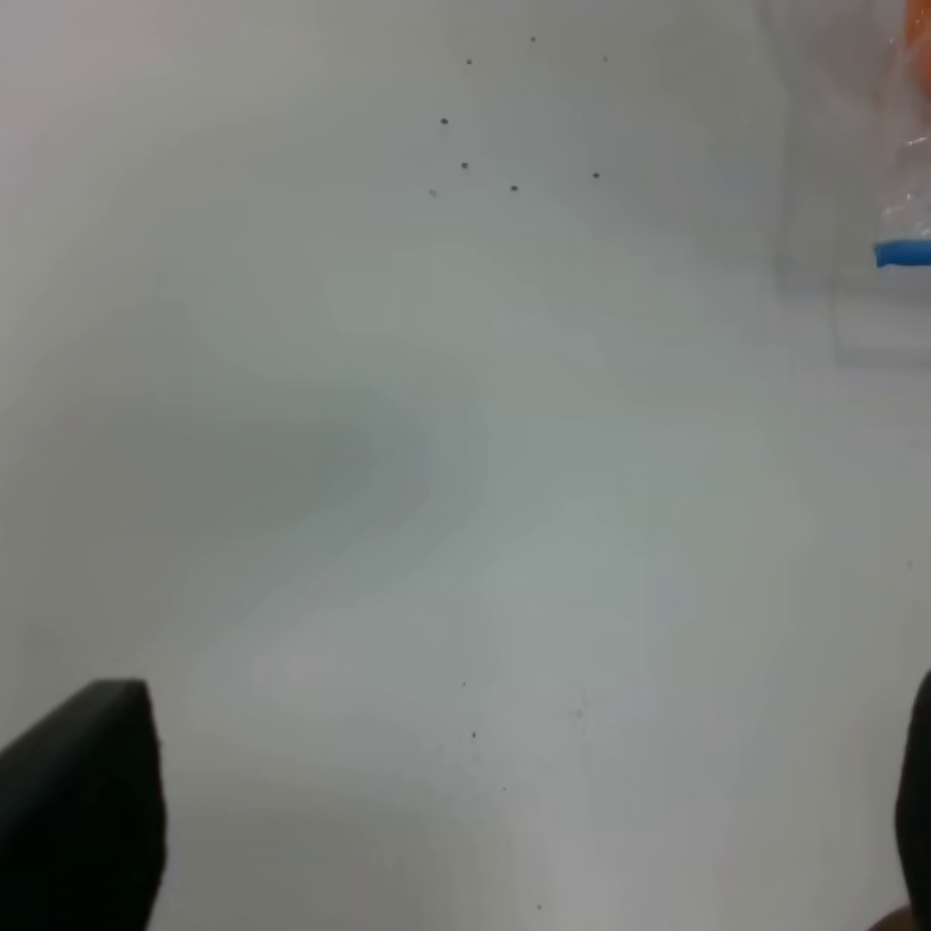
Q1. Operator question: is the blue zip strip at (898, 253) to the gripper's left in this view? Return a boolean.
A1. False

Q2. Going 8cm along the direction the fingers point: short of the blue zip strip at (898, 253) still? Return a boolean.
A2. True

